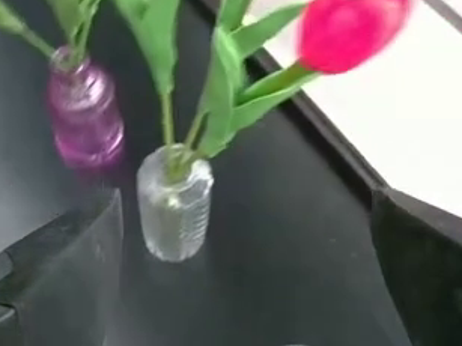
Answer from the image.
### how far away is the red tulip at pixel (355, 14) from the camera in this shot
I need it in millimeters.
Roughly 164 mm

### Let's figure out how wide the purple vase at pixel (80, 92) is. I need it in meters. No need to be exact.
Roughly 0.06 m

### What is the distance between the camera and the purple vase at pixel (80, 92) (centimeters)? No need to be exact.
Roughly 40 cm

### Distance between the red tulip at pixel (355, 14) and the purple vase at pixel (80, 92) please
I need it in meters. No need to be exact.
Roughly 0.29 m

